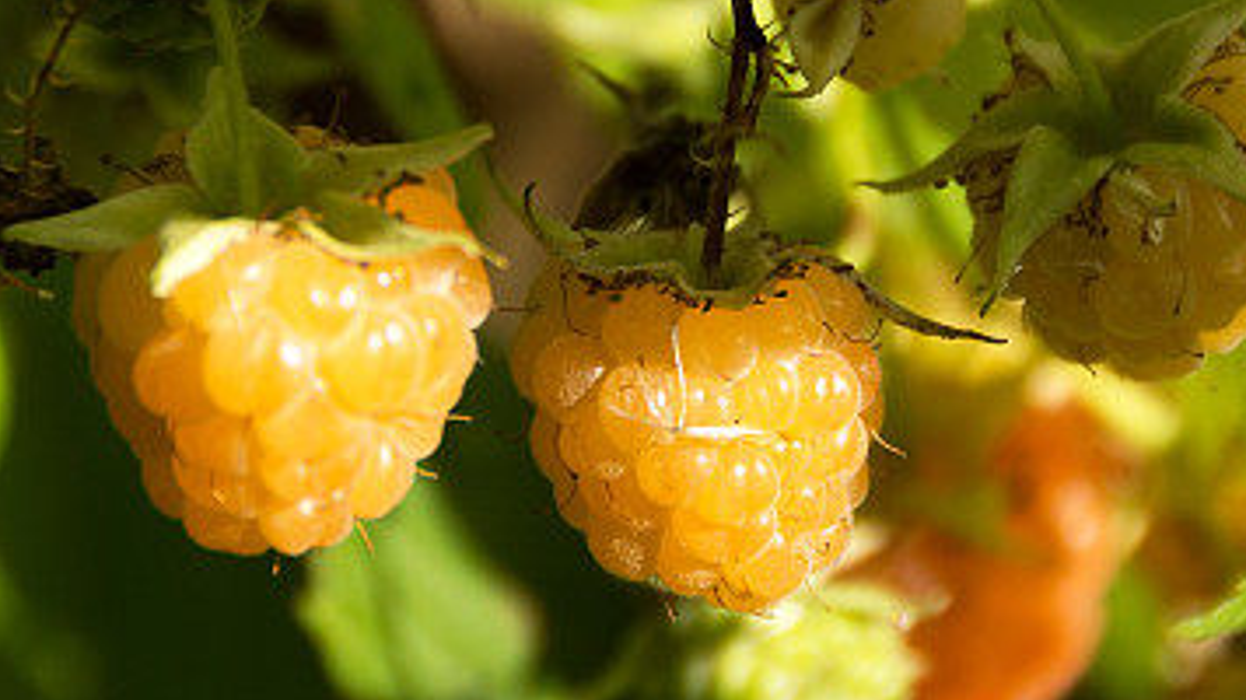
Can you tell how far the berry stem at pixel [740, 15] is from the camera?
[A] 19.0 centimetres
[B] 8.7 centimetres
A
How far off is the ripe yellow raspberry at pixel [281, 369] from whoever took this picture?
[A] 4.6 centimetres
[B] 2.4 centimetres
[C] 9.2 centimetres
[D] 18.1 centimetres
D
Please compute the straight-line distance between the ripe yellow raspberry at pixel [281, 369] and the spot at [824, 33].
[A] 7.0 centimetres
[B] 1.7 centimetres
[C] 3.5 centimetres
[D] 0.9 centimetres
C
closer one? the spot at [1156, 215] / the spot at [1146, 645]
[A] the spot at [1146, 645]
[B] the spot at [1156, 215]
B
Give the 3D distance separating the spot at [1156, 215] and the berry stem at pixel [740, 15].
2.2 centimetres.
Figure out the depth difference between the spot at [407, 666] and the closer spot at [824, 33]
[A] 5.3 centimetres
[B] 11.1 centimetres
A
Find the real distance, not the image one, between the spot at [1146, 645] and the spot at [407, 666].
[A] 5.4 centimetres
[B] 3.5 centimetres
A
